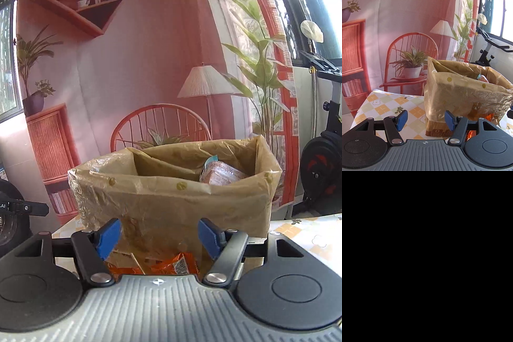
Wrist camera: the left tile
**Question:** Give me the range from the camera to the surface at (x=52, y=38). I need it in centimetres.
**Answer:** approximately 54.1 cm

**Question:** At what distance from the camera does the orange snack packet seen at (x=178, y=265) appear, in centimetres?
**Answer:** approximately 21.5 cm

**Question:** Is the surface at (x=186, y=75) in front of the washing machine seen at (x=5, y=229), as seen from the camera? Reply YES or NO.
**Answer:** YES

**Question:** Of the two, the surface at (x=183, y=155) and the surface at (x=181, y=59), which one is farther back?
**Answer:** the surface at (x=181, y=59)

